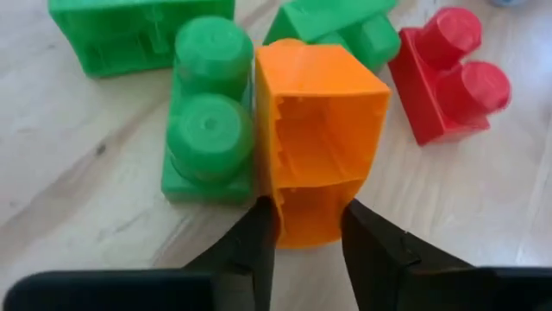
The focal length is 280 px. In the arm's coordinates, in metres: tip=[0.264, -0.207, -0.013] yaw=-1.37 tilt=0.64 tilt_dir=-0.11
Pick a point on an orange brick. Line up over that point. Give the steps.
Orange brick: at (315, 137)
Going straight down, the gripper lands at: (304, 207)
Error right in the picture: about -0.003 m
Error up in the picture: about 0.021 m
Picture right, in the arm's axes = (cos(yaw), sin(yaw)) = (cos(-1.37), sin(-1.37)) = (0.199, -0.980)
Picture up, in the arm's axes = (-sin(yaw), cos(yaw)) = (0.980, 0.199)
Move = error right * picture right + error up * picture up = -0.003 * (0.199, -0.980) + 0.021 * (0.980, 0.199) = (0.020, 0.007) m
New position = tip + move = (0.264, -0.207) + (0.020, 0.007) = (0.284, -0.200) m
Distance to move = sqrt(0.020^2 + 0.007^2) = 0.021 m
Lined up already (within 0.02 m)? 0.021 >= 0.02, so no
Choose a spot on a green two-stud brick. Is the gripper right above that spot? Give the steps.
Green two-stud brick: at (207, 130)
Going straight down, the gripper lands at: (304, 207)
Error right in the picture: about -0.037 m
Error up in the picture: about 0.019 m
Picture right, in the arm's axes = (cos(yaw), sin(yaw)) = (cos(-1.37), sin(-1.37)) = (0.199, -0.980)
Picture up, in the arm's axes = (-sin(yaw), cos(yaw)) = (0.980, 0.199)
Move = error right * picture right + error up * picture up = -0.037 * (0.199, -0.980) + 0.019 * (0.980, 0.199) = (0.011, 0.040) m
New position = tip + move = (0.264, -0.207) + (0.011, 0.040) = (0.275, -0.167) m
Distance to move = sqrt(0.011^2 + 0.040^2) = 0.041 m
Lined up (within 0.02 m)? 0.041 >= 0.02, so no
